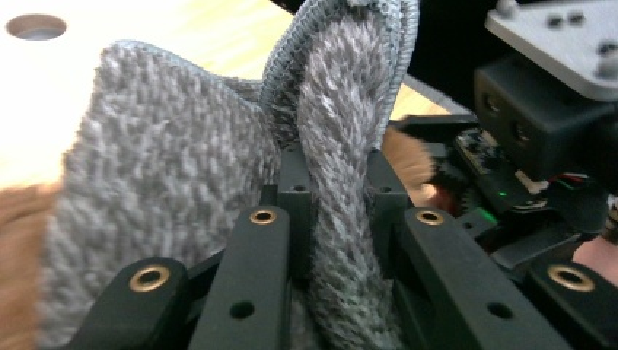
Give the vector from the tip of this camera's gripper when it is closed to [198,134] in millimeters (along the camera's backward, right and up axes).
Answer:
(-8, -45, 10)

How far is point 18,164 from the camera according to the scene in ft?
0.701

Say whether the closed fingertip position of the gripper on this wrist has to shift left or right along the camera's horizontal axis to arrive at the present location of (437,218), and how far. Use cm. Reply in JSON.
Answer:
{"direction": "right", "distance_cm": 2.6}

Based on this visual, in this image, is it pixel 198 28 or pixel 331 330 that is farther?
pixel 198 28

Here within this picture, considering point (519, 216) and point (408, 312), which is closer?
point (408, 312)

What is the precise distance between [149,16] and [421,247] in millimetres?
393

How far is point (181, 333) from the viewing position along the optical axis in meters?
0.059

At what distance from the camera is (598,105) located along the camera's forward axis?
0.313ft

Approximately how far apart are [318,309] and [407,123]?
0.368ft

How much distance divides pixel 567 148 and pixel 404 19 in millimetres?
67

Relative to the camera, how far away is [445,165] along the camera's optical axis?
146 millimetres

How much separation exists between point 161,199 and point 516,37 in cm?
13.6

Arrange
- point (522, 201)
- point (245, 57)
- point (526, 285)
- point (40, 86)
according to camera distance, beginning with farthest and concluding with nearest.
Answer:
point (245, 57)
point (40, 86)
point (522, 201)
point (526, 285)

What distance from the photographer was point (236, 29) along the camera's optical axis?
14.38 inches

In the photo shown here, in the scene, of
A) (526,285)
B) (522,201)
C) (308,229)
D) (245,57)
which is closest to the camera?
(526,285)

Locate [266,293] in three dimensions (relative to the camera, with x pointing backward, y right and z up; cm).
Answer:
(-5.4, -0.7, -2.0)

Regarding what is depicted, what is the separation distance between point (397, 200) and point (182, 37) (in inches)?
13.21

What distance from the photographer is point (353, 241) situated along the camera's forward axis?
8.0cm

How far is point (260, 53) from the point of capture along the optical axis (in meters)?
0.348

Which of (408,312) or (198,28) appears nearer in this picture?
(408,312)

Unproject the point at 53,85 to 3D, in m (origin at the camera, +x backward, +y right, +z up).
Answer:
(-0.260, -0.212, 0.075)

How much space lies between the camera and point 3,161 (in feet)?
0.697

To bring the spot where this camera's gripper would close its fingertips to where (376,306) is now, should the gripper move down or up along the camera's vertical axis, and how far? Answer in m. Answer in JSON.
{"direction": "down", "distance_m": 0.036}

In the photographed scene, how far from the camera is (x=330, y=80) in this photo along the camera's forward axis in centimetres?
9.3

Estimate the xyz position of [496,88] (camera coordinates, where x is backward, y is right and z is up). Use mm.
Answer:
(-114, 68, 32)

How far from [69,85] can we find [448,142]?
296mm

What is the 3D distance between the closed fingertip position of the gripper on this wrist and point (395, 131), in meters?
0.067
